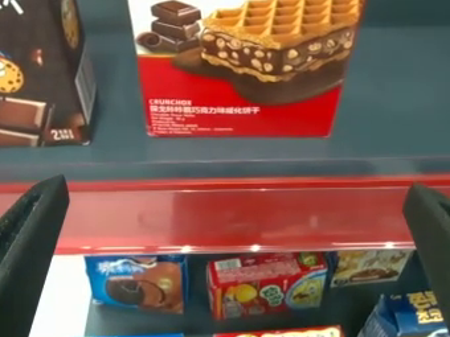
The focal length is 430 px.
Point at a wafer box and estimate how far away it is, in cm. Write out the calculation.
Pixel: (244, 37)
Endpoints: (138, 56), (351, 56)
Apparent span = 351 − 138 = 213 px
True span ≈ 9.0 cm
Distance from the camera = focal length × true span / apparent span = 430 × 9.0 / 213 = 18.2 cm
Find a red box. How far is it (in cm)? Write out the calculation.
Pixel: (261, 284)
Endpoints: (210, 290), (325, 276)
Apparent span = √((325 − 210)² + (290 − 276)²) = 116 px
True span ≈ 14.2 cm
Distance from the camera = focal length × true span / apparent span = 430 × 14.2 / 116 = 52.6 cm
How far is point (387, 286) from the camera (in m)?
0.575
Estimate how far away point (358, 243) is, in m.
0.217
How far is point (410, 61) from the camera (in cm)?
25.7
